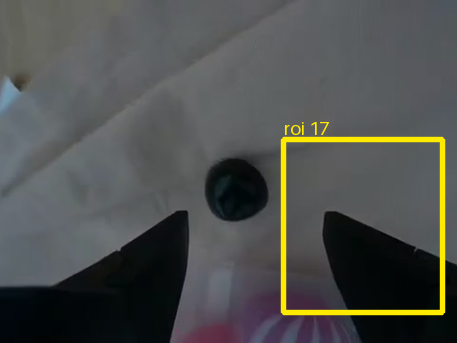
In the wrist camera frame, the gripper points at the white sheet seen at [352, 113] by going up.
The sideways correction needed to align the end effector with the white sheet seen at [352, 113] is 3.5 cm right.
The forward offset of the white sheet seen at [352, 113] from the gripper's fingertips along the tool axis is 1.9 cm.
